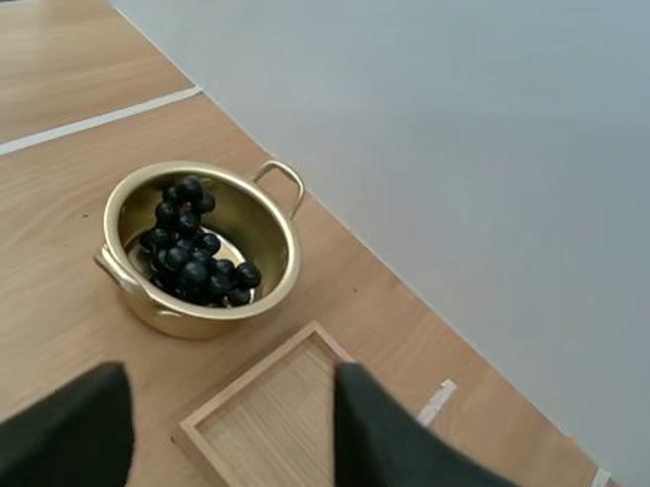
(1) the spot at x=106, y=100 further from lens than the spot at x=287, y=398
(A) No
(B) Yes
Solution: B
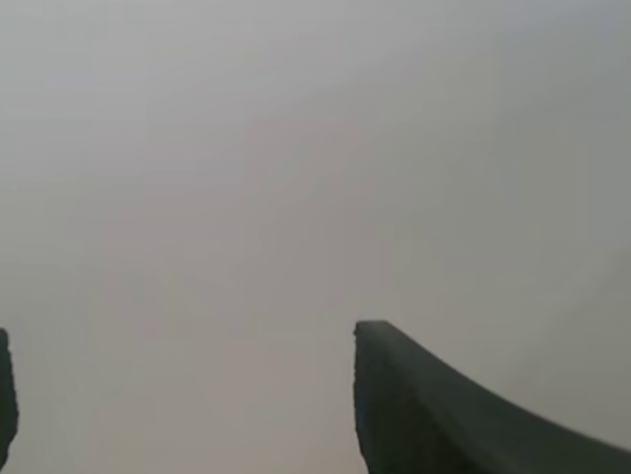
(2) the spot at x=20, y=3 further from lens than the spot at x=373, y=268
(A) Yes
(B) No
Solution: B
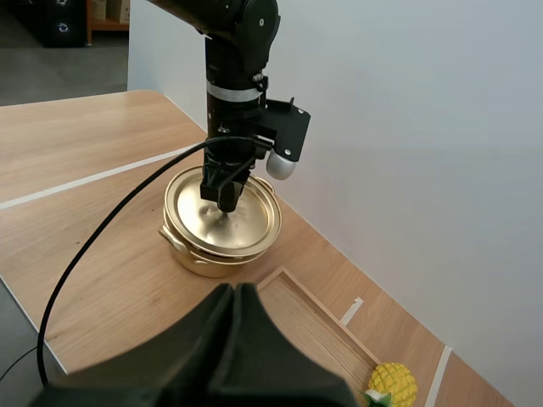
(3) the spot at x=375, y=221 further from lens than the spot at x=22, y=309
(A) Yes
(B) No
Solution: A
